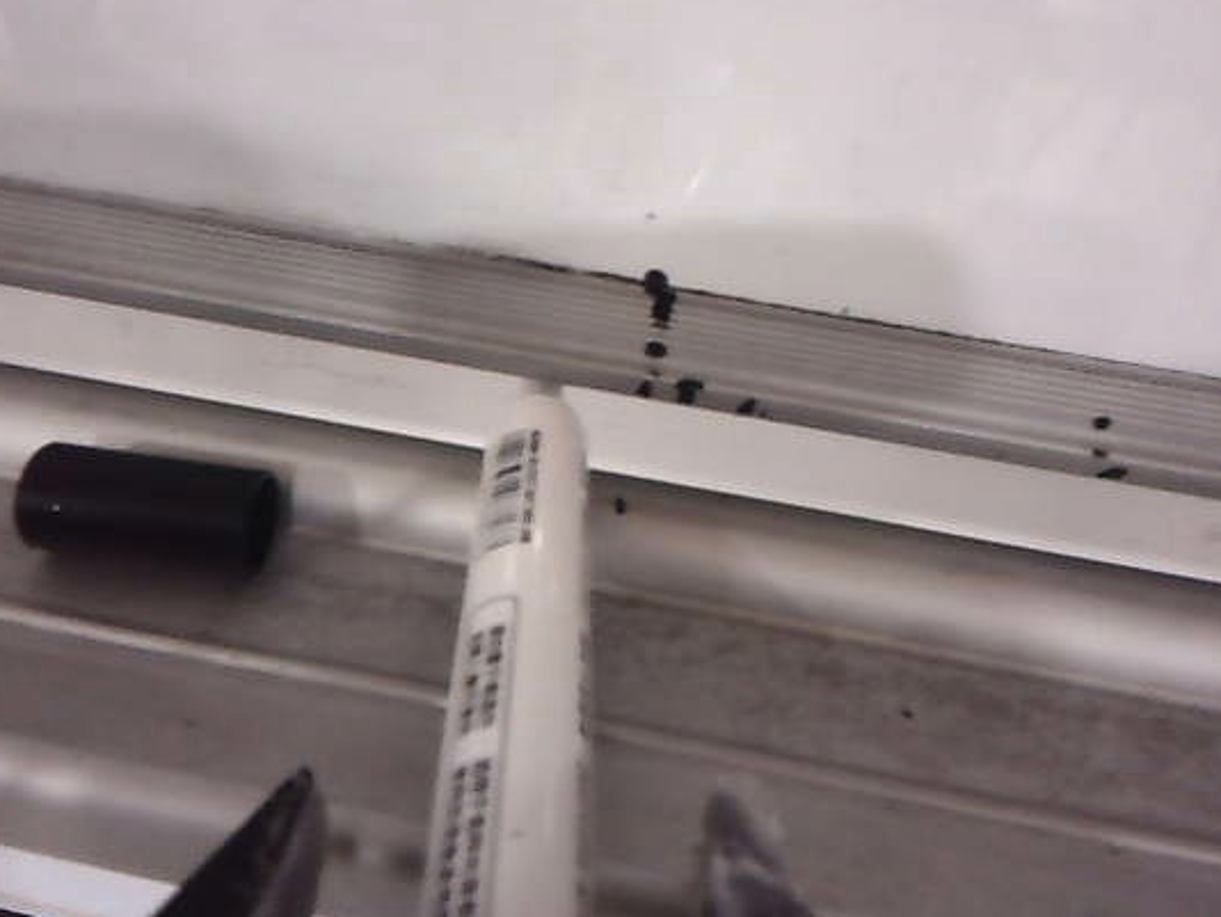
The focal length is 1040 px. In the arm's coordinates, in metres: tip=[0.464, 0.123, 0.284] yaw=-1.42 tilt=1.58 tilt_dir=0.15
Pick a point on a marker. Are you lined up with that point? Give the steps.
Marker: pixel (508, 705)
Spot straight below the gripper: (505, 808)
Error right in the image ≈ 0.000 m
Error up in the image ≈ 0.010 m
Image right, in the arm's axes = (cos(yaw), sin(yaw)) = (cos(-1.42), sin(-1.42)) = (0.150, -0.989)
Image up, in the arm's axes = (-sin(yaw), cos(yaw)) = (0.989, 0.150)
Move = error right × image right + error up × image up = 0.000 × (0.150, -0.989) + 0.010 × (0.989, 0.150) = (0.010, 0.002) m
Target = tip + move = (0.464, 0.123) + (0.010, 0.002) = (0.474, 0.125) m
Length of the move = √(0.010² + 0.002²) = 0.010 m
Lined up (within 0.02 m)? 0.010 < 0.02, so yes
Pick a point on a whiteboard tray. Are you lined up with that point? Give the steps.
Whiteboard tray: pixel (956, 634)
Spot straight below the gripper: (505, 808)
Error right in the image ≈ 0.058 m
Error up in the image ≈ 0.050 m
Image right, in the arm's axes = (cos(yaw), sin(yaw)) = (cos(-1.42), sin(-1.42)) = (0.150, -0.989)
Image up, in the arm's axes = (-sin(yaw), cos(yaw)) = (0.989, 0.150)
Move = error right × image right + error up × image up = 0.058 × (0.150, -0.989) + 0.050 × (0.989, 0.150) = (0.058, -0.050) m
Target = tip + move = (0.464, 0.123) + (0.058, -0.050) = (0.522, 0.073) m
Length of the move = √(0.058² + (-0.050)²) = 0.077 m
Lined up (within 0.02 m)? 0.077 ≥ 0.02, so no
